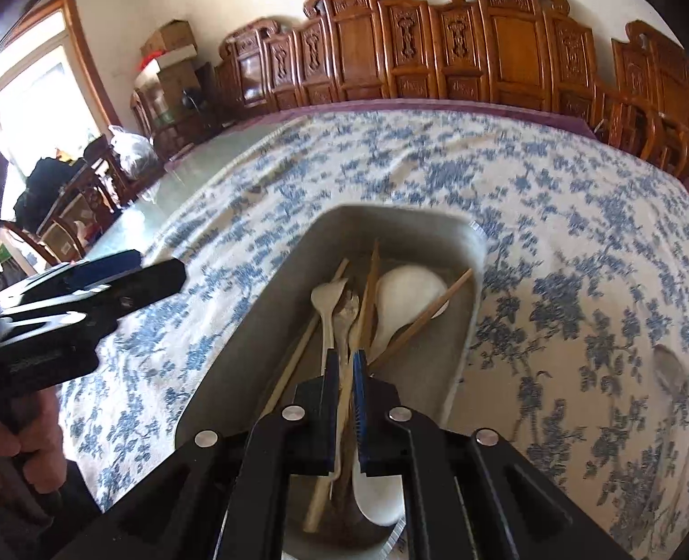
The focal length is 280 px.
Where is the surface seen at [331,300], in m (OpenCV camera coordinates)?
(-0.009, 0.014, 0.187)

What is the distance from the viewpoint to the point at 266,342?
174 millimetres

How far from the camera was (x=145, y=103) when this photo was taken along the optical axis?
1.192m

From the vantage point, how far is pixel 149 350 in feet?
0.756

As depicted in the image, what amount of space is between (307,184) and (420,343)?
269 millimetres

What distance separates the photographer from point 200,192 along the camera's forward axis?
46.6 cm

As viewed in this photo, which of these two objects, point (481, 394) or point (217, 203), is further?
point (217, 203)

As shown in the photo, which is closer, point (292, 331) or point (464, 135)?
point (292, 331)

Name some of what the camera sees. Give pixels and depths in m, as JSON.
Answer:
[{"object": "brown wooden spoon", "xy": [349, 307], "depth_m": 0.188}, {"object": "white rice paddle", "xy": [409, 293], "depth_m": 0.182}, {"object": "metal tray", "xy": [255, 329], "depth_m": 0.164}, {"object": "white spoon", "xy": [377, 493], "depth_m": 0.106}, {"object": "blue-flowered tablecloth", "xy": [527, 189], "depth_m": 0.266}, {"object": "pale wooden spoon", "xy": [327, 297], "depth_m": 0.189}]

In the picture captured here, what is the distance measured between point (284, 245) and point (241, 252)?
53mm

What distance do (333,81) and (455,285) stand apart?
4.494ft

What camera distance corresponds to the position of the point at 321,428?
0.076 metres

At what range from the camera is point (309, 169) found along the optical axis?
40.0cm

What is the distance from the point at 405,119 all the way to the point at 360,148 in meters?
0.162

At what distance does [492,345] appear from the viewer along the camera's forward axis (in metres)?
0.165

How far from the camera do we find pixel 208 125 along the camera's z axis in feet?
4.739

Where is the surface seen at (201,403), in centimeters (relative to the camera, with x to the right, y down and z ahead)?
(-8.0, 6.8, 13.0)

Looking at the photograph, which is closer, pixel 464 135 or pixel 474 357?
pixel 474 357
